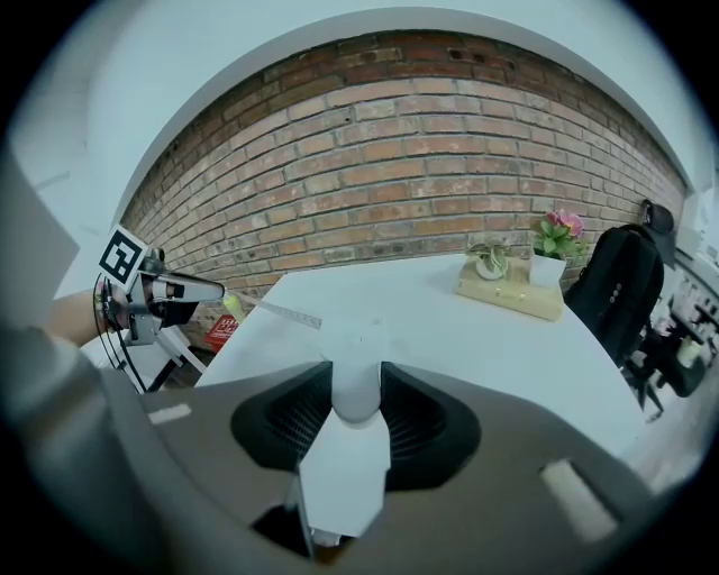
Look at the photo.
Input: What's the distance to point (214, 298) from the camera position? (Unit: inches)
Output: Approx. 8.3 in.
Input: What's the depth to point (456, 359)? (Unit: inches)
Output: Approx. 9.0 in.
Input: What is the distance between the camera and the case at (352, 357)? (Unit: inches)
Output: Approx. 4.2 in.
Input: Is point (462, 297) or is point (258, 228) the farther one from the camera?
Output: Point (258, 228).
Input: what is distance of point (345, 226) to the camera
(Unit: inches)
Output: Approx. 20.5 in.
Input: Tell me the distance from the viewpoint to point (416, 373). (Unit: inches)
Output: Approx. 3.1 in.
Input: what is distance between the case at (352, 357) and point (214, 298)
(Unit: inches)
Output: Approx. 9.5 in.
